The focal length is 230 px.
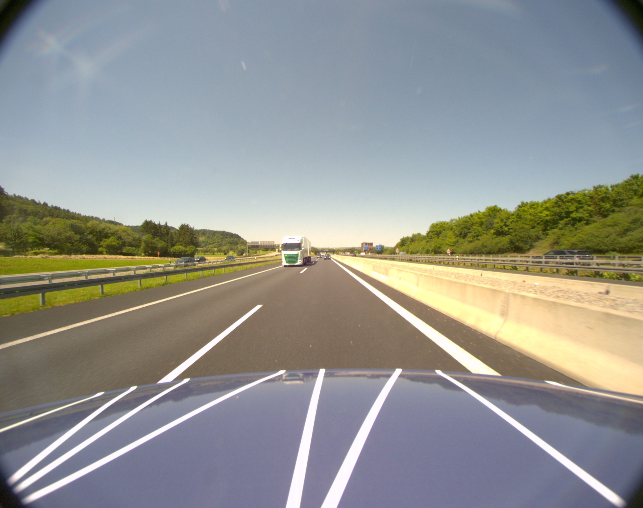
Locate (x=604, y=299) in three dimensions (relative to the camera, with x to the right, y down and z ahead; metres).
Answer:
(5.51, 0.83, 4.41)

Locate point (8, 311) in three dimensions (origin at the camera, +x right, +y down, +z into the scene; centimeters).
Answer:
(-1089, 189, 781)

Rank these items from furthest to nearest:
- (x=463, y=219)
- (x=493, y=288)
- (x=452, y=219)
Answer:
(x=452, y=219) > (x=463, y=219) > (x=493, y=288)

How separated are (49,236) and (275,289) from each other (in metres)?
75.5

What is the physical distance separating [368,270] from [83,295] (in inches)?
604

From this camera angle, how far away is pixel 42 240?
56074 millimetres

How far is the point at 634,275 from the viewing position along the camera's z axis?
43.9 feet

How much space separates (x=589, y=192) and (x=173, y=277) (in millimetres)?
62099

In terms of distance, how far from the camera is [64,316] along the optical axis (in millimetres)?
6913

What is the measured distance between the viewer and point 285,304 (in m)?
7.49

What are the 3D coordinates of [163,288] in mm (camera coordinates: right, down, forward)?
(-9031, 1794, 12824)

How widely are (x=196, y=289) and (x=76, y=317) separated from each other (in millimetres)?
4896

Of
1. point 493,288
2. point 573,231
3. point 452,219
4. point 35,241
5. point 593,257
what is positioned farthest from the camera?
point 452,219

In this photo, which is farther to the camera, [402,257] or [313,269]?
[402,257]

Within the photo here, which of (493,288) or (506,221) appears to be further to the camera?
(506,221)

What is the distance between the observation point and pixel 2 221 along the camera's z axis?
41.7 m

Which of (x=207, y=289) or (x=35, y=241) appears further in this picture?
(x=35, y=241)

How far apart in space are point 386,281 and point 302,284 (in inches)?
173

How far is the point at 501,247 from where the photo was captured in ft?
165

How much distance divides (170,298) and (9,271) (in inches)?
1334

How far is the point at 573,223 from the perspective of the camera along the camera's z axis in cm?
3853

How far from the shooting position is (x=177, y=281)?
14.8 m

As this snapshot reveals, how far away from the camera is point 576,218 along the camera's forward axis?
3804 centimetres
